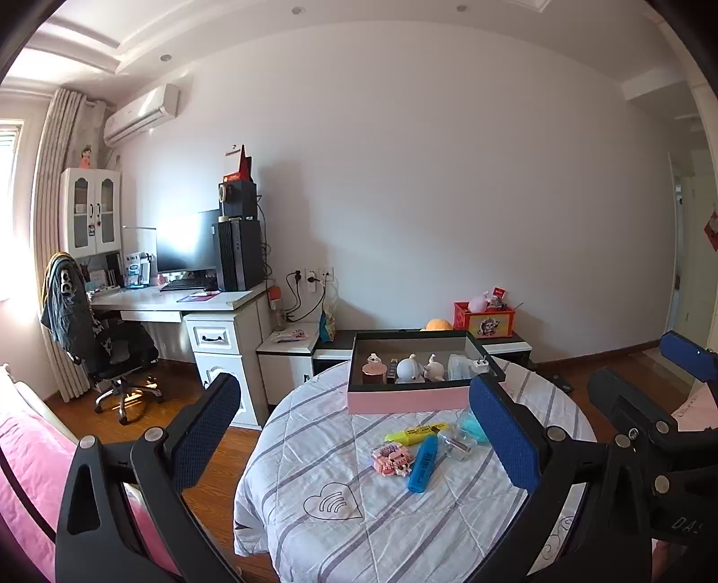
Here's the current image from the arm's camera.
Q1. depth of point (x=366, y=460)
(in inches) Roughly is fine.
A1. 13 inches

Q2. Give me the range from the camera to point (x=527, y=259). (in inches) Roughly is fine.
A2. 60 inches

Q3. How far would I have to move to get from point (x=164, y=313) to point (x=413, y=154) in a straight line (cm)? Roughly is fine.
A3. 163 centimetres

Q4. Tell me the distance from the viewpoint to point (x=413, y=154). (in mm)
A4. 1454 millimetres

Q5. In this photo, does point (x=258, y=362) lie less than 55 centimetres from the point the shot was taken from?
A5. nope

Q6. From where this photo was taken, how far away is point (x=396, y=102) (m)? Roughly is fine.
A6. 1.39 metres

